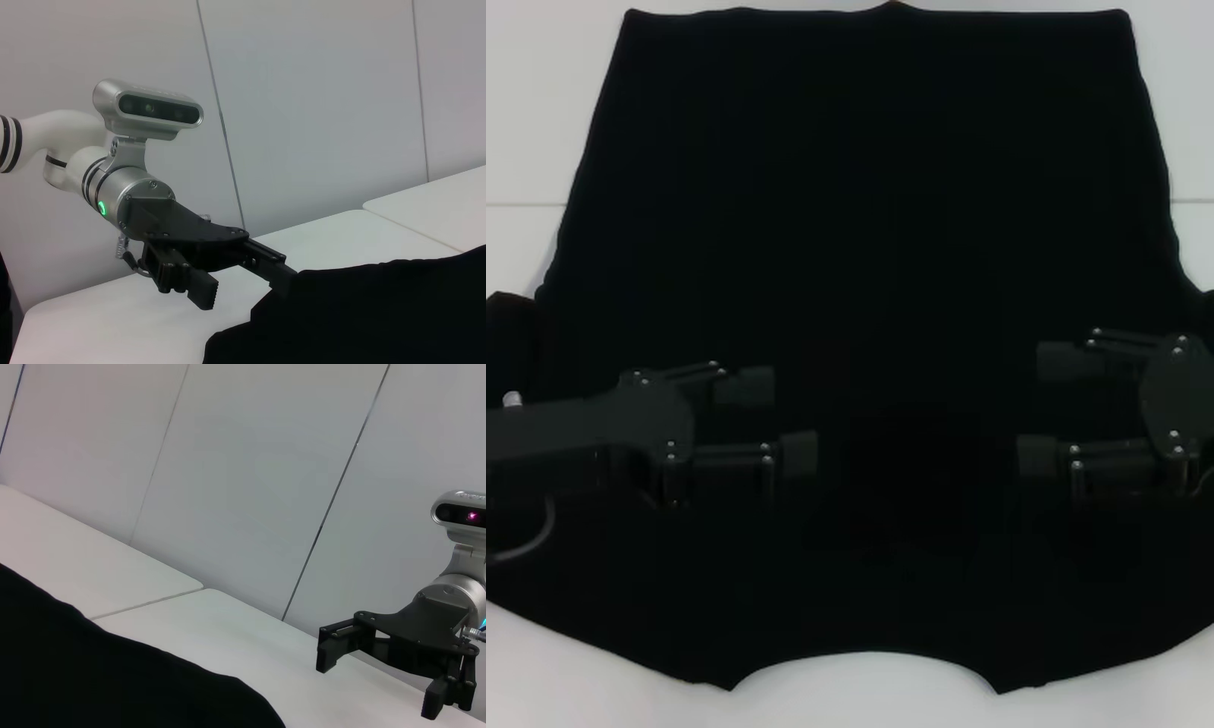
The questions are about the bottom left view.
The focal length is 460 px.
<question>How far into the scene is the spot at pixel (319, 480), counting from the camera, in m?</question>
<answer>0.880</answer>
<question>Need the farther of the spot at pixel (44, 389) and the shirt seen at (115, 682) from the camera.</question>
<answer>spot at pixel (44, 389)</answer>
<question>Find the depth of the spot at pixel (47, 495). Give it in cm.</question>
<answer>106.6</answer>
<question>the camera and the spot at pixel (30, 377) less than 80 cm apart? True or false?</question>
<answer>false</answer>
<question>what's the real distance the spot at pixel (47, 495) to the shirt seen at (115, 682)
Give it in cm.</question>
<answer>71.9</answer>
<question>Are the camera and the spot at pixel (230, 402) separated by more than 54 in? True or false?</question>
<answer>false</answer>
